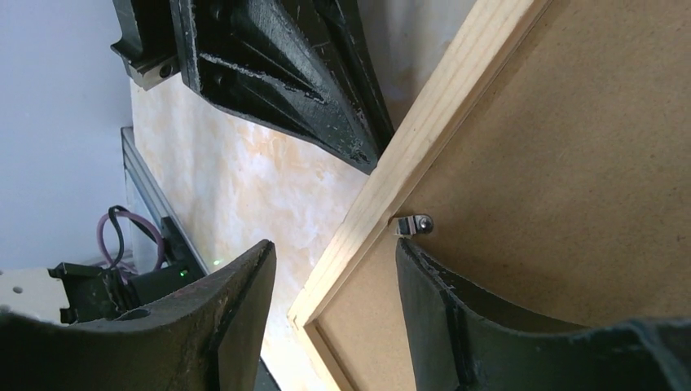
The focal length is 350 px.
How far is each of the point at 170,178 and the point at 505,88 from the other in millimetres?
414

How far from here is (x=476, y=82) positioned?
0.10m

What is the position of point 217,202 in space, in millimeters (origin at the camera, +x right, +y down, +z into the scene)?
(-119, 4, 326)

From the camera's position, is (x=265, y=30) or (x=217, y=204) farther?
(x=217, y=204)

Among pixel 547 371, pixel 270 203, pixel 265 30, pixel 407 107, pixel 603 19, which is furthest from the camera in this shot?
pixel 270 203

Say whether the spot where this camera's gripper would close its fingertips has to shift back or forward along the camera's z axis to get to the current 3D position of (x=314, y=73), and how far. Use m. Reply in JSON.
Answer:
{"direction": "back", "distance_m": 0.029}

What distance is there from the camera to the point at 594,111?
9.5cm

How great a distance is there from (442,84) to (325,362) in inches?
6.52

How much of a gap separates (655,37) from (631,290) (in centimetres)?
6.5

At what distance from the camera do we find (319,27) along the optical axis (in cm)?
11.3

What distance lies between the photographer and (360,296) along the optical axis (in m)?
0.18

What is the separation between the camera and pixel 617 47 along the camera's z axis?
89mm

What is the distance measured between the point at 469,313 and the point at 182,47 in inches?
4.98

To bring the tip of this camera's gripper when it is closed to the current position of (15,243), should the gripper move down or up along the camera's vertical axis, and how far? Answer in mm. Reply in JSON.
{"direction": "down", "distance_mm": 53}

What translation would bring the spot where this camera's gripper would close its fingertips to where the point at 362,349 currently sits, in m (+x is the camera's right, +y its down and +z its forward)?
(0.013, 0.062, 0.041)

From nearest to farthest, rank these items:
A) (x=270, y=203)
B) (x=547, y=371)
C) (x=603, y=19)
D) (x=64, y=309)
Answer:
(x=547, y=371) < (x=603, y=19) < (x=270, y=203) < (x=64, y=309)

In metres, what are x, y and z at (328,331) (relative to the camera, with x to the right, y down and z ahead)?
(-0.010, 0.080, 0.211)

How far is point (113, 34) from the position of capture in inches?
18.73

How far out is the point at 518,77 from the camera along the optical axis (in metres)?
0.11

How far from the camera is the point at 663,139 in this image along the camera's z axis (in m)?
0.09

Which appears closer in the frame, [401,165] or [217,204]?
[401,165]

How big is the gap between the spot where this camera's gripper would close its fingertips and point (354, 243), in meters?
0.01

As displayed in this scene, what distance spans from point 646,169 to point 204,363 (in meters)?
0.12

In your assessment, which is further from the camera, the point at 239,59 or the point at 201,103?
the point at 201,103

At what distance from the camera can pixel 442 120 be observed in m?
0.12

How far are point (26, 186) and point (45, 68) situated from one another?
0.19 meters

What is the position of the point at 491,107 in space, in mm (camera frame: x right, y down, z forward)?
(47, -29, 114)
